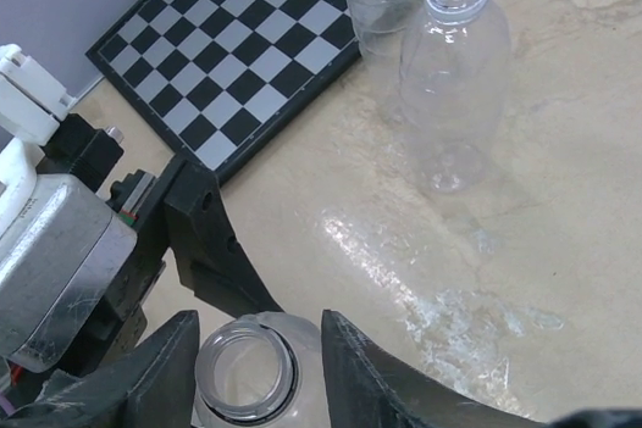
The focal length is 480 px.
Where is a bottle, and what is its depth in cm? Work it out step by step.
Pixel: (454, 67)
Endpoints: (399, 78), (508, 78)
Apparent span = 508 - 399 = 109 px
True span: about 6.6 cm
Depth = focal length * true span / apparent span = 480 * 6.6 / 109 = 29.1 cm
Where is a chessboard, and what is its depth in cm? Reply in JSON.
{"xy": [228, 48], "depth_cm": 53.9}
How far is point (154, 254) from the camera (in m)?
0.196
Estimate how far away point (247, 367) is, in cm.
14.3
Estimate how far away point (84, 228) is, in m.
0.110
